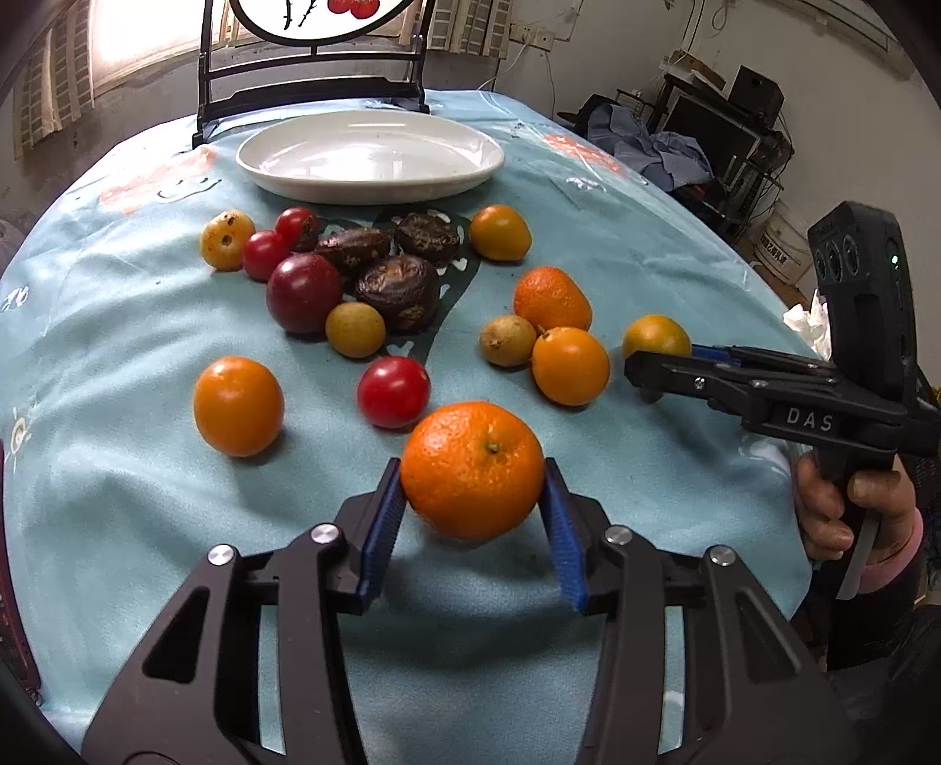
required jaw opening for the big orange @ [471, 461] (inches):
1.7
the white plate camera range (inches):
12.2
